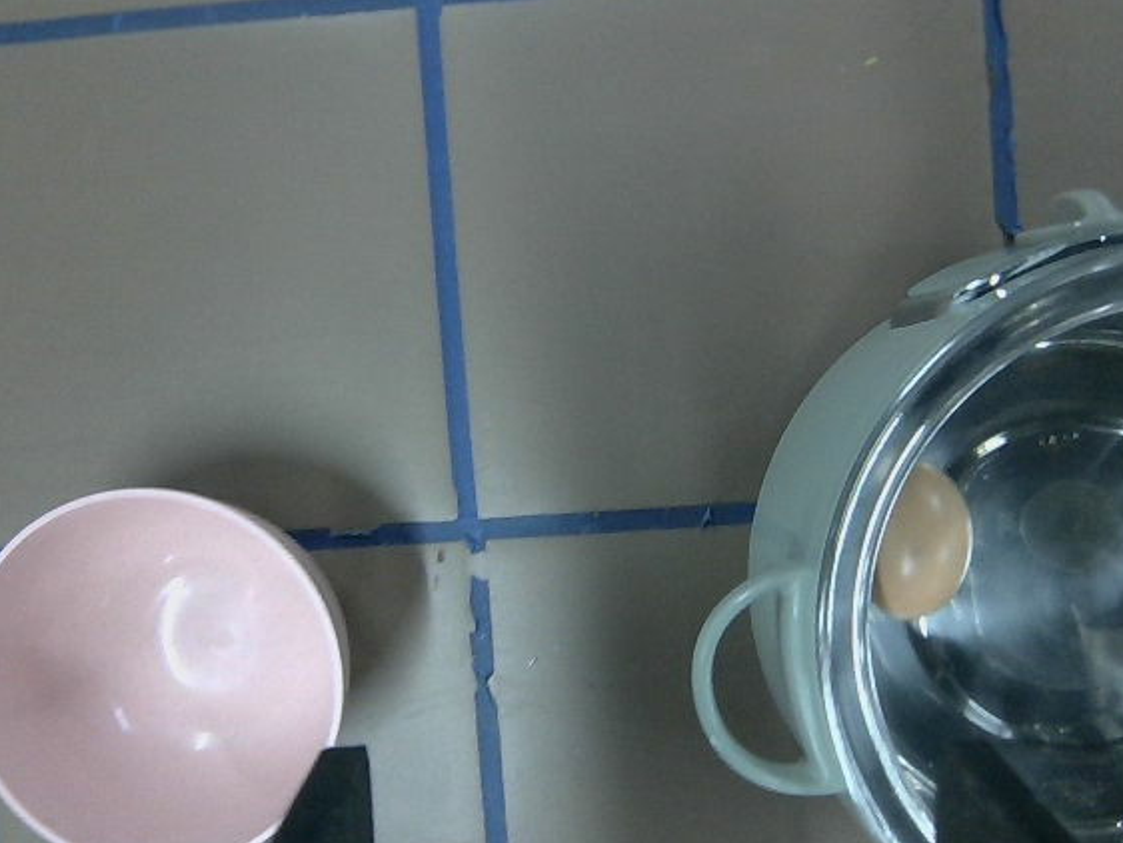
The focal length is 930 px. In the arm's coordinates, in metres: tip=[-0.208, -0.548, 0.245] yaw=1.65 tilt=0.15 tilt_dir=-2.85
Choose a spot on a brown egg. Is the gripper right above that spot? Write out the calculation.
Brown egg: pixel (922, 560)
Going straight down, the gripper lands at: (627, 581)
Gap right in the image ≈ 0.103 m
Gap up in the image ≈ 0.017 m
Image right, in the arm's axes = (cos(yaw), sin(yaw)) = (cos(1.65), sin(1.65)) = (-0.079, 0.997)
Image up, in the arm's axes = (-sin(yaw), cos(yaw)) = (-0.997, -0.079)
Move = gap right · image right + gap up · image up = 0.103 · (-0.079, 0.997) + 0.017 · (-0.997, -0.079) = (-0.025, 0.101) m
Goal = tip + move = (-0.208, -0.548) + (-0.025, 0.101) = (-0.233, -0.447) m
Length of the move = √((-0.025)² + 0.101²) = 0.104 m
Lined up (within 0.02 m)? 0.104 ≥ 0.02, so no
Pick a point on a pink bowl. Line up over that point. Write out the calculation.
Pink bowl: pixel (154, 652)
Going straight down, the gripper lands at: (627, 581)
Gap right in the image ≈ -0.210 m
Gap up in the image ≈ -0.026 m
Image right, in the arm's axes = (cos(yaw), sin(yaw)) = (cos(1.65), sin(1.65)) = (-0.079, 0.997)
Image up, in the arm's axes = (-sin(yaw), cos(yaw)) = (-0.997, -0.079)
Move = gap right · image right + gap up · image up = -0.210 · (-0.079, 0.997) + (-0.026) · (-0.997, -0.079) = (0.043, -0.207) m
Goal = tip + move = (-0.208, -0.548) + (0.043, -0.207) = (-0.165, -0.755) m
Length of the move = √(0.043² + (-0.207)²) = 0.211 m
Lined up already (within 0.02 m)? 0.211 ≥ 0.02, so no
